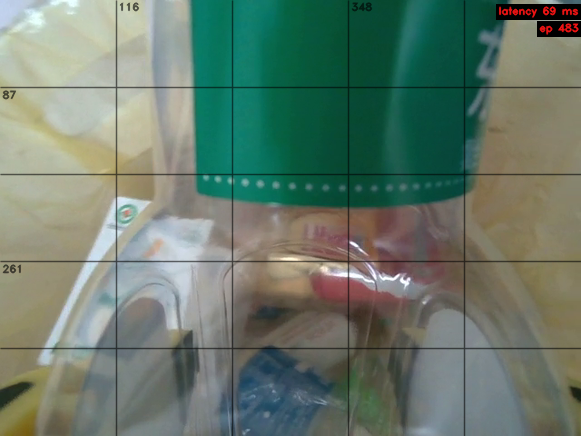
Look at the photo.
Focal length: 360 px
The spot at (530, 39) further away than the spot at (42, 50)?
No.
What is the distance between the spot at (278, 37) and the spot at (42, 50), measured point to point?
10.0 centimeters.
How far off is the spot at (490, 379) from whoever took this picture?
7.0 centimeters.
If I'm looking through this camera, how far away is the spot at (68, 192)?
18.5 centimeters.
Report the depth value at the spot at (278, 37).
10.6 centimeters.
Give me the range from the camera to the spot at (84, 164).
18.6 centimeters.
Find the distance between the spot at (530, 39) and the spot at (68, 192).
20.8 centimeters.
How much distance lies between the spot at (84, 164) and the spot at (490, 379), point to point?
19.6 centimeters.
